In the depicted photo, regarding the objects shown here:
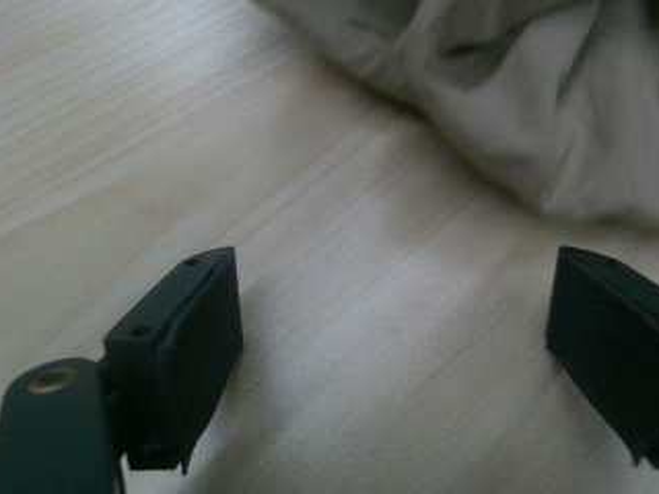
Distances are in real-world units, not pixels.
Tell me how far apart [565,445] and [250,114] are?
0.395 feet

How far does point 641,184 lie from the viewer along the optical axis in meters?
0.100

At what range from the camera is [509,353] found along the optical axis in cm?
10.4

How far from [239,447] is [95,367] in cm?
4.4

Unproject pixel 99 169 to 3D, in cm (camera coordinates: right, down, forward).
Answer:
(-6.5, -2.2, 13.0)

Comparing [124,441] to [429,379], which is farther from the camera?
[429,379]

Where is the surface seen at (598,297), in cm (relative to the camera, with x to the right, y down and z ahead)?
(4.5, 0.8, 7.2)

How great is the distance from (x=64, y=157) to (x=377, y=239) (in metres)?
0.093

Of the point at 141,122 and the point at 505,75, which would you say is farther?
the point at 141,122

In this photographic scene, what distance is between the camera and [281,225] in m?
0.120

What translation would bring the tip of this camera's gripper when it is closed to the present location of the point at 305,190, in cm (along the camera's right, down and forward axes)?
(-2.1, -2.3, 1.2)

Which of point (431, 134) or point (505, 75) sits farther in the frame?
point (431, 134)

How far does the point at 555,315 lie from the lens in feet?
0.294

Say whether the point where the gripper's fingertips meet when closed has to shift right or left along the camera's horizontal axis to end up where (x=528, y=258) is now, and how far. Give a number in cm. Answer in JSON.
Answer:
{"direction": "right", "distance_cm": 3.7}

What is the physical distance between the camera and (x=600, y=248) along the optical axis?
0.326 feet

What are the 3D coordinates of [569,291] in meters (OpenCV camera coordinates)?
(0.044, 0.008, 0.081)

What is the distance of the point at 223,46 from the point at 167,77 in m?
0.021

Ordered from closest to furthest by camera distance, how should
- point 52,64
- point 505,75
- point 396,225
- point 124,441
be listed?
point 124,441 < point 505,75 < point 396,225 < point 52,64

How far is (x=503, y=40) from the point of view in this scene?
0.107 metres

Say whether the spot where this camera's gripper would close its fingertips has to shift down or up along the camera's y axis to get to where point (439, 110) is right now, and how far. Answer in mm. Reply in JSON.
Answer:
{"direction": "up", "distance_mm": 39}

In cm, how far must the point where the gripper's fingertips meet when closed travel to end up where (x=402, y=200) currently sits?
2.3

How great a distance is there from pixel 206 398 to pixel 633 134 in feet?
0.371

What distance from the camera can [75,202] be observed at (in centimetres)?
12.6

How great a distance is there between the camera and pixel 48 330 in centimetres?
11.1

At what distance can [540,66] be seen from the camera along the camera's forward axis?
0.098 metres

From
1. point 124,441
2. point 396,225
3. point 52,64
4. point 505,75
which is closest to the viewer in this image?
point 124,441
